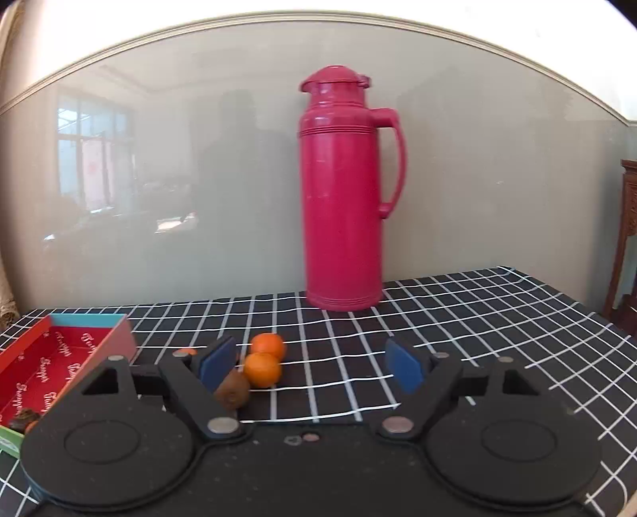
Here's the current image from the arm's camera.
Find the tall pink thermos. Give the pixel, then the depth in cm.
342,191, 41.5 cm
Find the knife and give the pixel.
No knife in view
